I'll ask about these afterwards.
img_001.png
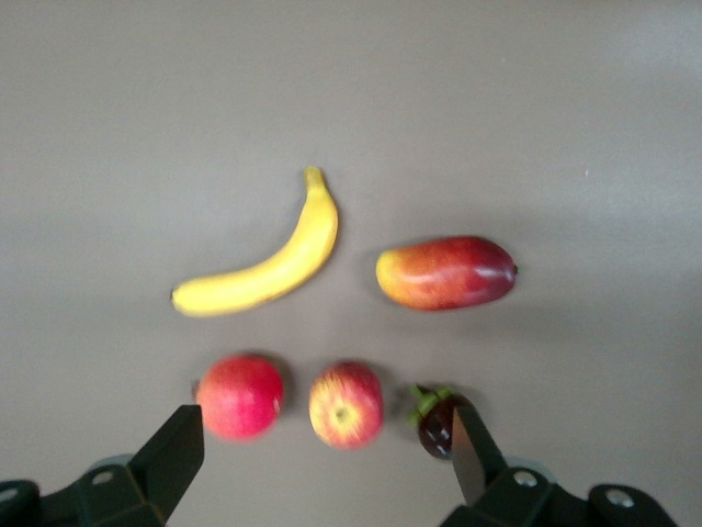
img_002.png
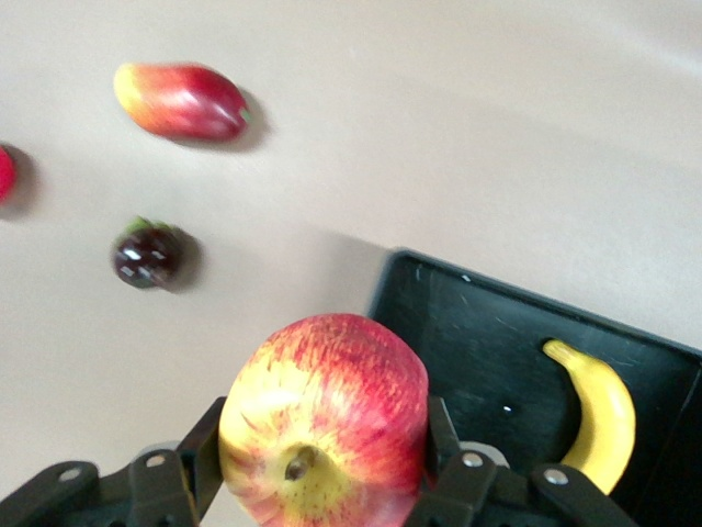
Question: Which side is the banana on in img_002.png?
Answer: right

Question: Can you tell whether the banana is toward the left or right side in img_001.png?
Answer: left

